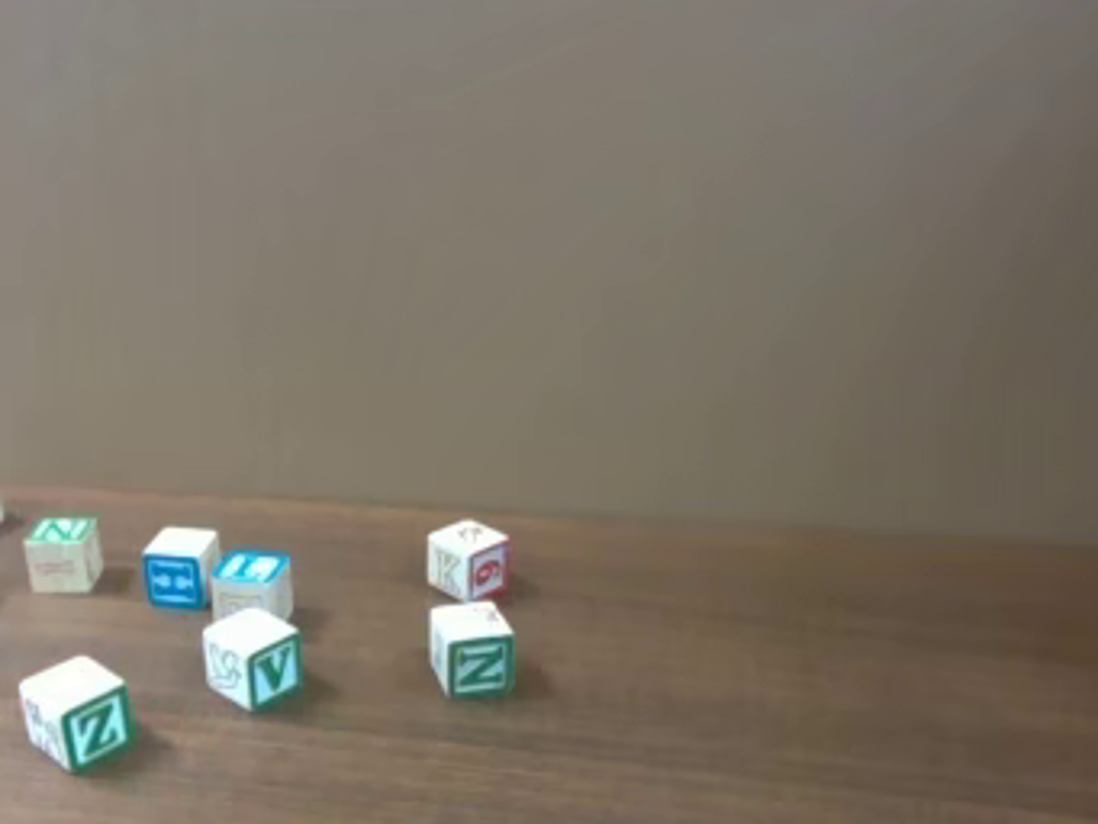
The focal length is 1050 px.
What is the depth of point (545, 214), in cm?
56.1
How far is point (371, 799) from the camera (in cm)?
39.8
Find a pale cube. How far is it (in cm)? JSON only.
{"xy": [75, 696], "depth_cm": 40.5}
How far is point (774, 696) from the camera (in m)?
0.464
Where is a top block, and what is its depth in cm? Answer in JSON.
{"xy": [471, 552], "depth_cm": 52.4}
